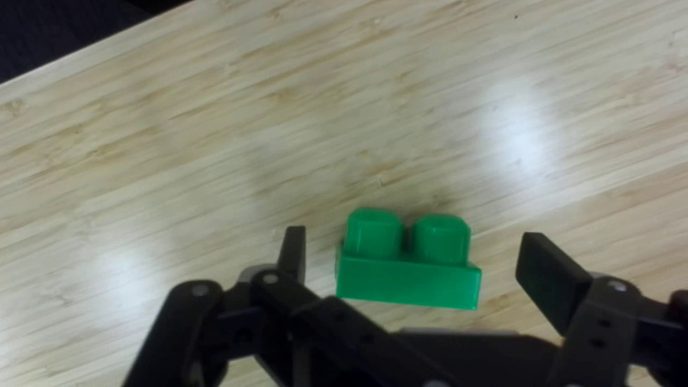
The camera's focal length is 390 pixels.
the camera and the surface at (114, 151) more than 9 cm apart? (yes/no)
yes

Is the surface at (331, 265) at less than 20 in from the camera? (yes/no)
yes

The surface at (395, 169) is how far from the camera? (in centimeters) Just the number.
20.6

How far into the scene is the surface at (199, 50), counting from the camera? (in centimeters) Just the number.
18.8

